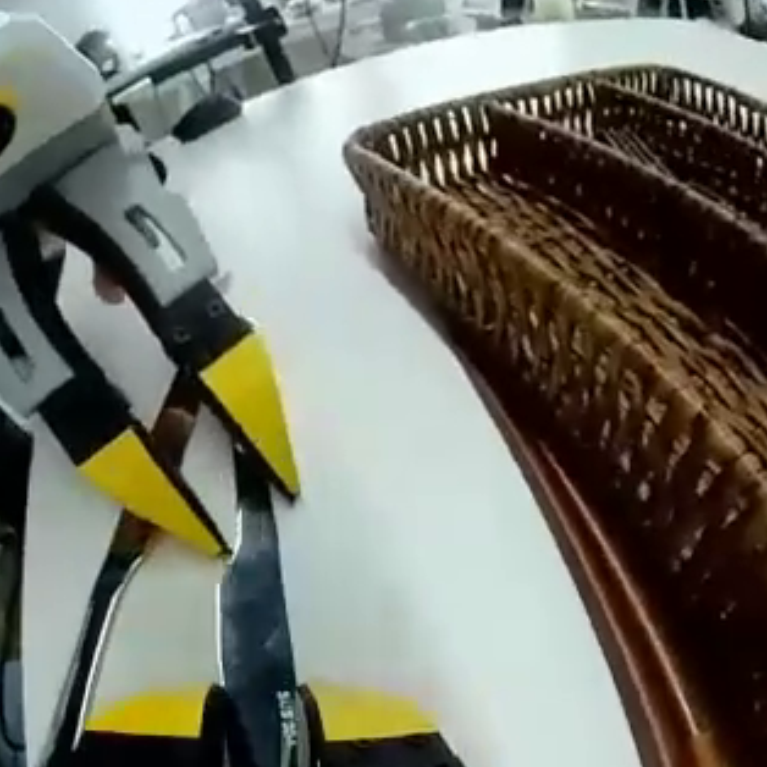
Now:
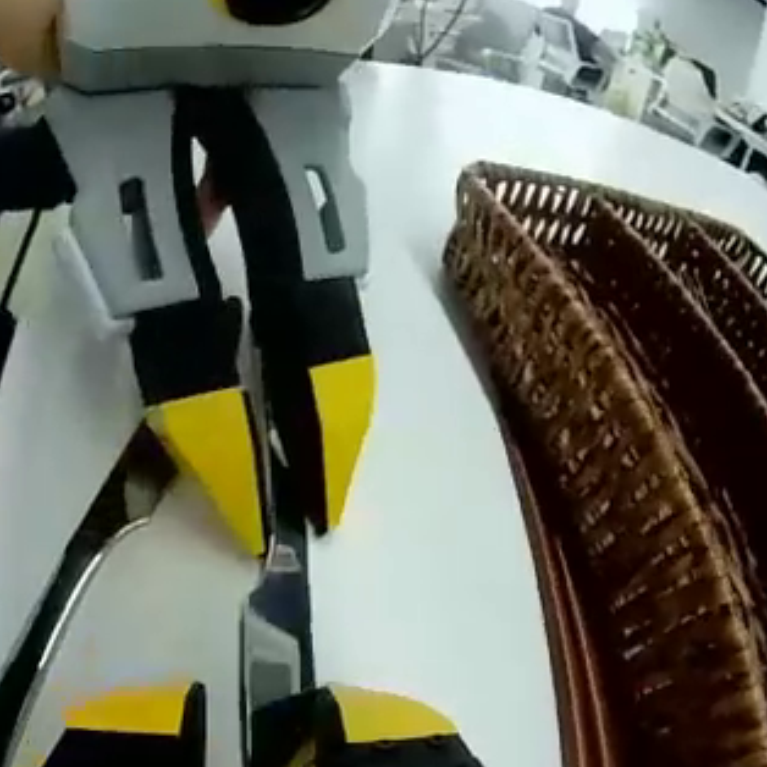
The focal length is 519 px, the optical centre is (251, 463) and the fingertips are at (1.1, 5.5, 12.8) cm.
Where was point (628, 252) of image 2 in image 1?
[542, 141]
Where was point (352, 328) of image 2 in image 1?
[224, 323]
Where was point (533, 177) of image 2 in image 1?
[415, 117]
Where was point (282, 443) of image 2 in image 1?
[236, 446]
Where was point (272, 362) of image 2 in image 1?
[185, 383]
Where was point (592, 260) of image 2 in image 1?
[519, 166]
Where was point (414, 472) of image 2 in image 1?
[375, 428]
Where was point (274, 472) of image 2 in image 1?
[237, 466]
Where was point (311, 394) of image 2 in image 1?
[214, 393]
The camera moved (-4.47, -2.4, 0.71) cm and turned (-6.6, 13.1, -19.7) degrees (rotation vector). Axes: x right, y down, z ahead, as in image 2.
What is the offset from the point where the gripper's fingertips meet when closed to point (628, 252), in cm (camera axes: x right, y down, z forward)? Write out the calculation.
Same point in image 1: (542, 141)
Lens distortion: too large to triangulate
Depth by eye: about 17.9 cm
Right of the camera: about 17.6 cm
Down from the camera: about -9.8 cm
From the fingertips = (right, down, depth) - fingertips = (17.6, -9.8, 17.9) - (1.1, 5.5, 12.8) = (16.5, -15.3, 5.1) cm
Between the fingers? no
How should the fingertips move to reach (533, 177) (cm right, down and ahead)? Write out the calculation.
Same point in image 1: (415, 117)
Lens distortion: too large to triangulate
Depth by eye: about 19.2 cm
Right of the camera: about 13.4 cm
Down from the camera: about -13.6 cm
From the fingertips = (right, down, depth) - fingertips = (13.4, -13.6, 19.2) - (1.1, 5.5, 12.8) = (12.3, -19.1, 6.4) cm
Between the fingers? no
